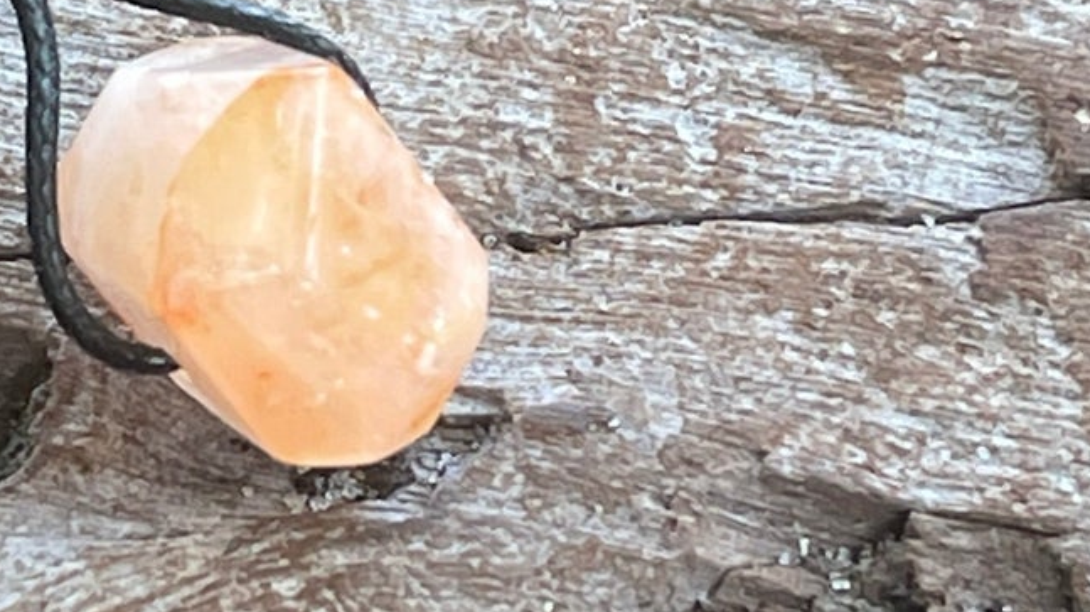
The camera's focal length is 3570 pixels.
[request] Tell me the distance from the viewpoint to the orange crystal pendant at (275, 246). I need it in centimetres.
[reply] around 14.2 cm
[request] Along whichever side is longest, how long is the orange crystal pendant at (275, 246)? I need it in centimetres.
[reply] around 1.9 cm
